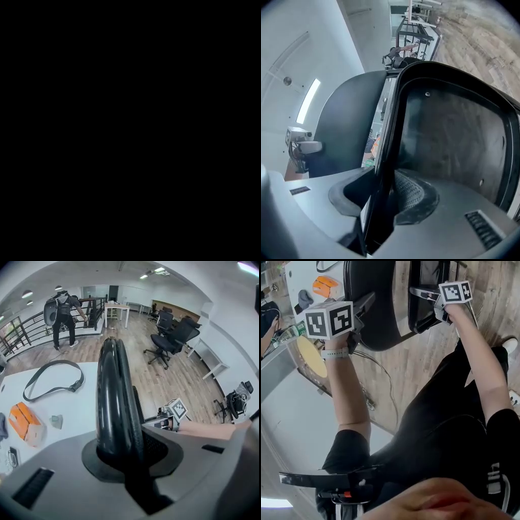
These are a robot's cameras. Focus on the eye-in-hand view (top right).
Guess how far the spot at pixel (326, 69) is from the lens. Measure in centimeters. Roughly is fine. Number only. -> 180
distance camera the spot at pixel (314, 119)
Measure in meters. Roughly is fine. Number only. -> 2.11
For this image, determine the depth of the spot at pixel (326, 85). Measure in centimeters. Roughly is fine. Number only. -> 214
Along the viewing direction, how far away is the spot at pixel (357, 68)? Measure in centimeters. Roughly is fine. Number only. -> 221
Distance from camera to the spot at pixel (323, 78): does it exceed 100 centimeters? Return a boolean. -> true
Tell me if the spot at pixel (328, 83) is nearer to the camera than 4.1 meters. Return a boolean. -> true
